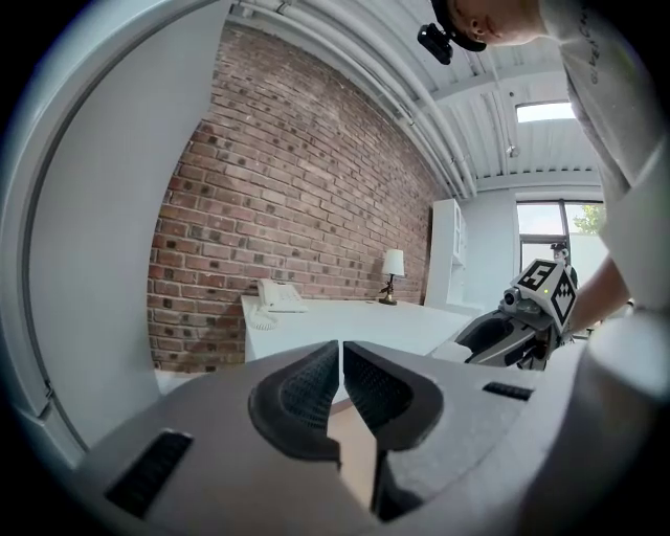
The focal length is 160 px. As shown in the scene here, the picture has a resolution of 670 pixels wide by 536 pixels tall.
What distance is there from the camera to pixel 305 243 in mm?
778

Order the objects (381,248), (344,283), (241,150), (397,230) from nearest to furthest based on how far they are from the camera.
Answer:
(241,150) → (344,283) → (381,248) → (397,230)

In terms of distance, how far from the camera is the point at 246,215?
60.1 cm

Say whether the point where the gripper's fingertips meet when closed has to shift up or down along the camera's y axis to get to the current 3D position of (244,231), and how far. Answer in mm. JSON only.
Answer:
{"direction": "up", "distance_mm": 196}

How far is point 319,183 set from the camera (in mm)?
800

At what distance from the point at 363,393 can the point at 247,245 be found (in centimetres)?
68.5

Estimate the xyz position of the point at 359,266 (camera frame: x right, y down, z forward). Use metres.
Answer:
(0.147, 0.004, 1.020)

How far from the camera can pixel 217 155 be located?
488mm

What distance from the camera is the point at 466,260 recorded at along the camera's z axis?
207.7cm

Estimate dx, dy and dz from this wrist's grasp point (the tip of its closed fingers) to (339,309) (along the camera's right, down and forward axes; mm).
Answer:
(4, 144, 592)

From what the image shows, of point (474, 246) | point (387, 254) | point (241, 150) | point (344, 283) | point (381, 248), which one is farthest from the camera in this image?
point (474, 246)

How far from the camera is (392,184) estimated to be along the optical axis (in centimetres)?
120.2

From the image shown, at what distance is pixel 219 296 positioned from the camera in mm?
554

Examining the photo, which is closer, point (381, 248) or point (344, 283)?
point (344, 283)

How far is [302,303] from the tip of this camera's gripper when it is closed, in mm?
489

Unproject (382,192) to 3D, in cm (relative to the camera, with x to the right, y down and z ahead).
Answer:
(35.1, -56.9, 112.9)

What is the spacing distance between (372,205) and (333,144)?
475 millimetres

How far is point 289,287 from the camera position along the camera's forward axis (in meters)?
0.66

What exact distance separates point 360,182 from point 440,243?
1142 millimetres

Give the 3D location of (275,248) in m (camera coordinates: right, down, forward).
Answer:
(-0.278, -0.079, 0.692)

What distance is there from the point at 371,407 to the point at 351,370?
0.087 feet

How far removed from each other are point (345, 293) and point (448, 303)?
117.7cm

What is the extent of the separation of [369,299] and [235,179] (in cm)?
105.1

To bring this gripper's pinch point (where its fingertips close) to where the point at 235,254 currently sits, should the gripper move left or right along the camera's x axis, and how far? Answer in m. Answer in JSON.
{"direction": "left", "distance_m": 0.428}

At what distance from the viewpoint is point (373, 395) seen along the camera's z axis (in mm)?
70

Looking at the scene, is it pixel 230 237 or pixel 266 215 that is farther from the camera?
pixel 266 215

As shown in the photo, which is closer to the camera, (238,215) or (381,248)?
(238,215)
